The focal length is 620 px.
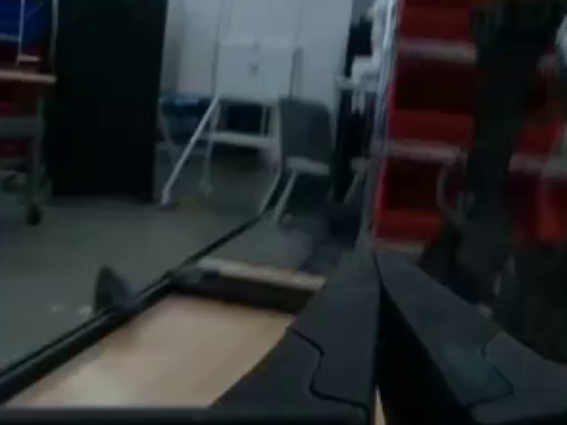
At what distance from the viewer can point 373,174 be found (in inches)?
84.00

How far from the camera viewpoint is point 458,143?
196.7cm

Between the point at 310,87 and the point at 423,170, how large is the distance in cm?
300.9

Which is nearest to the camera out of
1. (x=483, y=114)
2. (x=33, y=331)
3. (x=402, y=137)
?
(x=483, y=114)

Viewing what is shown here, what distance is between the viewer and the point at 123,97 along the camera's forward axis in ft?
15.546

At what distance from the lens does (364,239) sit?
212.6 cm

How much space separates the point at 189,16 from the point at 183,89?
599mm

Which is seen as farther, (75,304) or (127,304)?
(75,304)

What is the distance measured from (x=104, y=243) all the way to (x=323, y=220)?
1414 millimetres

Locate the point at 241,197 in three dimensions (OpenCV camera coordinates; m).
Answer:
(-0.348, -0.136, 5.280)

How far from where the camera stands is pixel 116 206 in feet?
15.554

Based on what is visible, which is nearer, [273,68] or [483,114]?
[483,114]

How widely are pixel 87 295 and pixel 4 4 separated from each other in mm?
2863

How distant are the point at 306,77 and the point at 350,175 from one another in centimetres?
203.4

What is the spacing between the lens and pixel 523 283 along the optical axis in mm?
532

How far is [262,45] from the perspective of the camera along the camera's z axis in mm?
4985

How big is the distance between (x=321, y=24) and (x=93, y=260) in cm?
262.3

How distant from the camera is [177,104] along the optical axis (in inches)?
203.27

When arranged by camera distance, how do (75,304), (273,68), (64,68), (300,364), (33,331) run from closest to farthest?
(300,364) < (33,331) < (75,304) < (64,68) < (273,68)

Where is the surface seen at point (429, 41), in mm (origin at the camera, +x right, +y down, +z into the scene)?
(471, -551, 1950)

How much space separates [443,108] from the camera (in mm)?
2075

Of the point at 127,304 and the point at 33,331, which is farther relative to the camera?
the point at 33,331

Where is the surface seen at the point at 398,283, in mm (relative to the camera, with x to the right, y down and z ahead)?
(17, 10, 90)
